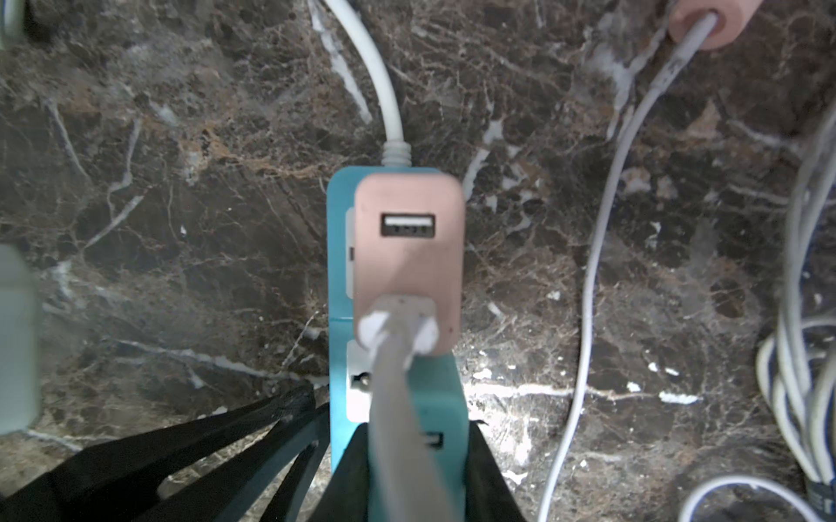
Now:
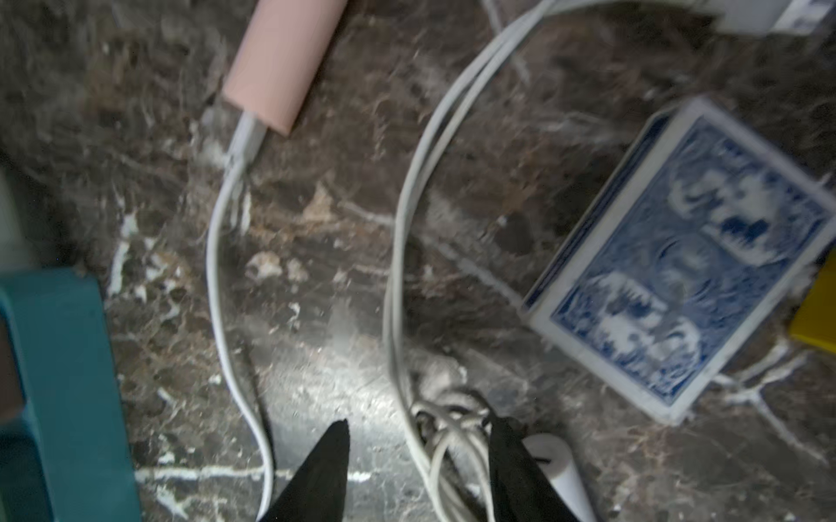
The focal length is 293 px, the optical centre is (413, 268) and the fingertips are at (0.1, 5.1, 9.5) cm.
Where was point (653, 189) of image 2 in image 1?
out of view
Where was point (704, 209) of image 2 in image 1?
out of view
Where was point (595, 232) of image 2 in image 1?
out of view
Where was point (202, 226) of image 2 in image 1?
[574, 137]
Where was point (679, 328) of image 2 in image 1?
out of view
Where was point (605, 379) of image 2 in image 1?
out of view
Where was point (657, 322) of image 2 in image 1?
out of view
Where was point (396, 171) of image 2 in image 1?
[795, 91]
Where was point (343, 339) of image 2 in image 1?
[700, 260]
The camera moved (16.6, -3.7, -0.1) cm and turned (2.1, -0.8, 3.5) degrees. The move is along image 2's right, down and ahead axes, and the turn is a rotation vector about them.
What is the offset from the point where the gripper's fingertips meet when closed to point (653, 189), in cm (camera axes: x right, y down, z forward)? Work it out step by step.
In image 1: out of view, so can't triangulate
Depth by eye ≈ 10.1 cm
Right of the camera ≈ 8.3 cm
Down from the camera ≈ -2.5 cm
From the fingertips = (right, down, depth) − fingertips = (8.3, -2.5, 10.1) − (0.1, 5.1, 9.5) = (8.2, -7.6, 0.6) cm
Between the fingers? no
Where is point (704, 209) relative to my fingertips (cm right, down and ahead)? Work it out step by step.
In image 1: out of view, so can't triangulate
Depth by eye ≈ 10.1 cm
Right of the camera = (x − centre x) × depth ÷ focal length = (704 − 413) × 10.1 ÷ 293 = 10.0 cm
Down from the camera = (y − centre y) × depth ÷ focal length = (209 − 268) × 10.1 ÷ 293 = -2.0 cm
From the fingertips = (right, down, depth) − fingertips = (10.0, -2.0, 10.1) − (0.1, 5.1, 9.5) = (9.9, -7.1, 0.6) cm
Between the fingers? no
